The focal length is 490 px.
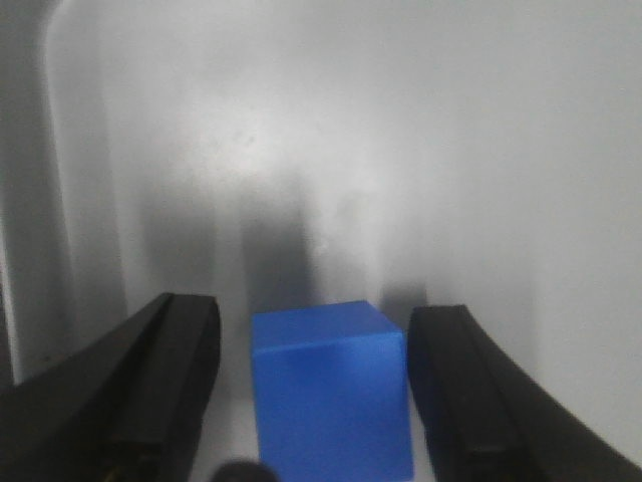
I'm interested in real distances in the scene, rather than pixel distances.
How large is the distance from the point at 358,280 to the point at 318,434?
0.158ft

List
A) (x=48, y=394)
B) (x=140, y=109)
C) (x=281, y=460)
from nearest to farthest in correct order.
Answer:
(x=48, y=394) < (x=281, y=460) < (x=140, y=109)

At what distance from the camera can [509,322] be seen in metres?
0.156

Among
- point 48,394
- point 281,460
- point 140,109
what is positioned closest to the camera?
point 48,394

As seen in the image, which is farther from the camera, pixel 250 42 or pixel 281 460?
pixel 250 42

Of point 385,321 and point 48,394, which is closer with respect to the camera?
point 48,394

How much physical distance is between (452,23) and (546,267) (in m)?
0.081

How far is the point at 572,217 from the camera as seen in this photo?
0.157m

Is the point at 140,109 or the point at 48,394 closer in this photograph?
the point at 48,394

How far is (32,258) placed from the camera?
0.132m

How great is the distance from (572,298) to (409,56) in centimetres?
9.3

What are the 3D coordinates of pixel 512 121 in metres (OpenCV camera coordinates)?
(0.061, -0.030, 0.153)

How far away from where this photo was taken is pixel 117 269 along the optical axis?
14.6 cm

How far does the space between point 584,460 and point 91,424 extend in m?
0.069

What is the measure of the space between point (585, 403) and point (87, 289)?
162 millimetres

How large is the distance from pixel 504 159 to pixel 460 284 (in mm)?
41

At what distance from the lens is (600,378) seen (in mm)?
166

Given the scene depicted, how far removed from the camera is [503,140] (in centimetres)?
15.3

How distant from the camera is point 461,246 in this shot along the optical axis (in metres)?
0.152

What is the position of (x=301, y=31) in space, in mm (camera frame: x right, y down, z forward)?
(-3, -56, 149)

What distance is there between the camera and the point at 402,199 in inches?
5.97

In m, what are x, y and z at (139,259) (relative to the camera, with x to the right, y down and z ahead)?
(-0.051, 0.012, 0.146)

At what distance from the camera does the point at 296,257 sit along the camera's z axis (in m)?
0.151
